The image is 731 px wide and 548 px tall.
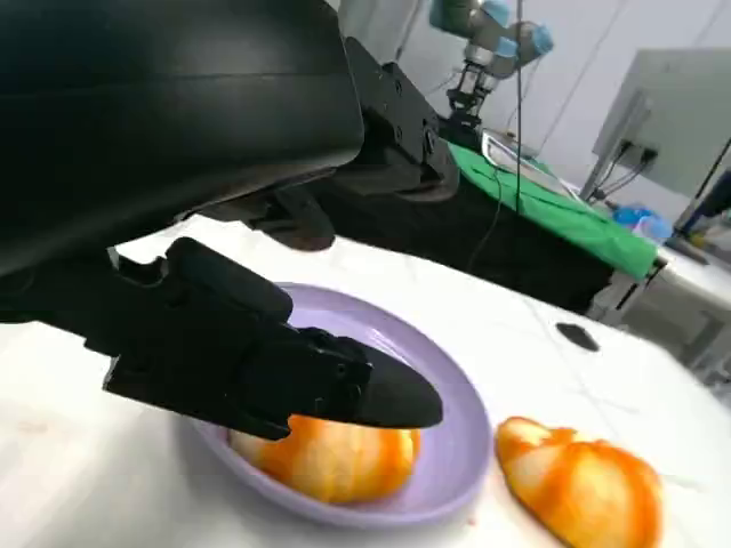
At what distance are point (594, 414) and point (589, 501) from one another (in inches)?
6.82

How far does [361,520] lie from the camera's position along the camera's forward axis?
194mm

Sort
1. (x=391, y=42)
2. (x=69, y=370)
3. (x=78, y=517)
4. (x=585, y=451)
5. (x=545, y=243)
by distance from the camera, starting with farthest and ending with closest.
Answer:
(x=391, y=42)
(x=545, y=243)
(x=585, y=451)
(x=69, y=370)
(x=78, y=517)

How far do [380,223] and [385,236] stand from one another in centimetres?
2.8

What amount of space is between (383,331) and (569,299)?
66.0cm

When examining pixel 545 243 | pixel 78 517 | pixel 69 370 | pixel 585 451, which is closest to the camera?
pixel 78 517

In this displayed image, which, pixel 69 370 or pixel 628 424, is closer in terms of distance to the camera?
pixel 69 370

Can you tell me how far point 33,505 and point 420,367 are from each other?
240 millimetres

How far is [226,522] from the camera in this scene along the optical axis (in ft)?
0.645

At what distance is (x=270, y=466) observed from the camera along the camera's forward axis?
20.7 cm

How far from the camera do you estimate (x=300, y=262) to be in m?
0.449

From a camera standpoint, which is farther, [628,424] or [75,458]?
[628,424]

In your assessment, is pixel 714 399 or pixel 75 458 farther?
pixel 714 399

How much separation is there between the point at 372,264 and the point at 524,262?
0.461m

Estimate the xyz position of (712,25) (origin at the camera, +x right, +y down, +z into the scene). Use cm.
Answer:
(140.9, -104.0, 184.2)

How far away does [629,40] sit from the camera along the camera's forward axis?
1868 millimetres

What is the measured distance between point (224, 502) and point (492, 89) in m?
1.319

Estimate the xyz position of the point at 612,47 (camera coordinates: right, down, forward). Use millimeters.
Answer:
(1018, -969, 1878)

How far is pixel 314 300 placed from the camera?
1.159 feet

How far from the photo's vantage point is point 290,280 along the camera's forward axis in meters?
0.408

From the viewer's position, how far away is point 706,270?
1139mm

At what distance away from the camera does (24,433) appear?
0.196 meters

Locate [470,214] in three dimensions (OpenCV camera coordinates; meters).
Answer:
(0.179, -0.113, 0.823)
